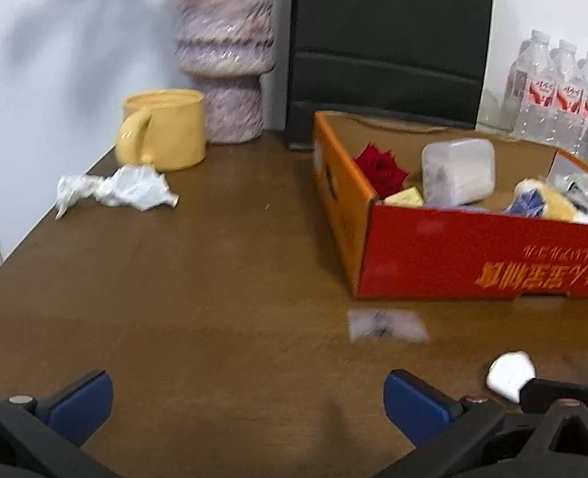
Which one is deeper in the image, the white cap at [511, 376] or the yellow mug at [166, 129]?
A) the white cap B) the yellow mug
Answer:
B
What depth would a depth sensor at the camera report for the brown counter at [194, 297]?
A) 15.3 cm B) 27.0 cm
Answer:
B
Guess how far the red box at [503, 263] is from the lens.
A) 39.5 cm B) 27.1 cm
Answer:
B
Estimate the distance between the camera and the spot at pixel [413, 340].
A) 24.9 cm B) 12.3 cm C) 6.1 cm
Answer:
A
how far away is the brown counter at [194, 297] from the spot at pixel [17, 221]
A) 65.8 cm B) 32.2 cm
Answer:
A
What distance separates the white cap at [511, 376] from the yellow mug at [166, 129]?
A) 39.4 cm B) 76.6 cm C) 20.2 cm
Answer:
A
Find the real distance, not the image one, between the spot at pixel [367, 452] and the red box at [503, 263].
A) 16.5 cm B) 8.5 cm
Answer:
A
